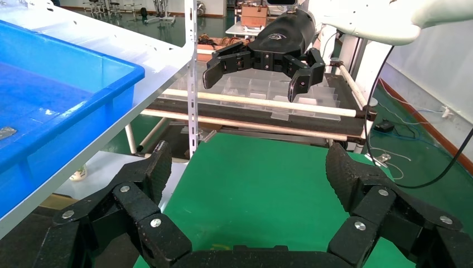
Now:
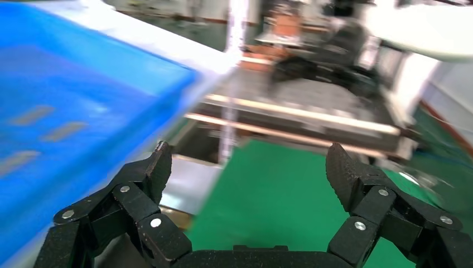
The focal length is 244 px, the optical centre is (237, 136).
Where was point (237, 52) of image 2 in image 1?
[191, 45]
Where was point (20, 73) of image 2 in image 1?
out of view
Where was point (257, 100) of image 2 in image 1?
[222, 93]
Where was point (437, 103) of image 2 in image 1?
[397, 85]
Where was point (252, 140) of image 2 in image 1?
[218, 133]
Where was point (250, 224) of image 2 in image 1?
[217, 216]
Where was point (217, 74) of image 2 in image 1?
[173, 69]
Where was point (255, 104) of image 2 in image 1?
[221, 97]
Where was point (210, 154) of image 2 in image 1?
[185, 152]
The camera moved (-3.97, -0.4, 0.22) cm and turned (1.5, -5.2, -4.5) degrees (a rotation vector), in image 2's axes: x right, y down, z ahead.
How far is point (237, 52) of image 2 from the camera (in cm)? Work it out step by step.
Same point in image 1: (191, 45)
Lens distortion: small
Corrected for the turn = (191, 45) rotated by (-1.5, 5.2, 4.5) degrees = (221, 51)
Shift in x = 221 - 237 = -16 px
Pixels from centre = 221 - 237 = -16 px
Depth = (focal length × move right - pixels from centre × move ahead) / shift = (244 × (-3.97) - (-16) × 0.22) / (-16) = (-968.68 - (-3.52)) / (-16) = -965.16 / (-16) = 60.3 cm
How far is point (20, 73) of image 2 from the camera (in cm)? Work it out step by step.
Same point in image 1: out of view, so can't triangulate
Depth by eye ≈ 36.4 cm
